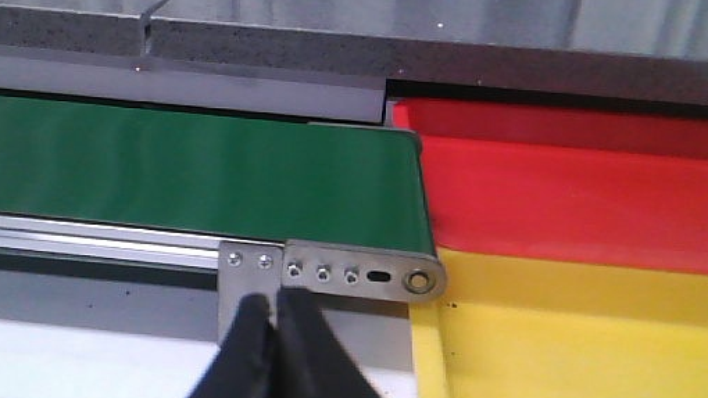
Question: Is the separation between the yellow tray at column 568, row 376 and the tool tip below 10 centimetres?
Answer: no

